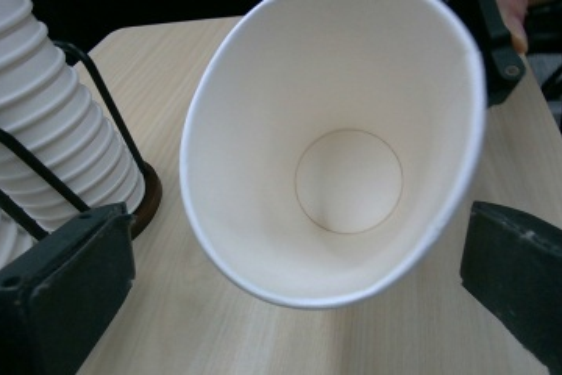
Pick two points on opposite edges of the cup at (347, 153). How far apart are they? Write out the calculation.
True size ≈ 8.2 cm
Edges: (180, 153), (478, 153)
Size in the image = 478 − 180 = 298 px
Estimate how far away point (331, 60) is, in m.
0.120
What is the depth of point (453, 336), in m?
0.184
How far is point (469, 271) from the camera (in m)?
0.080
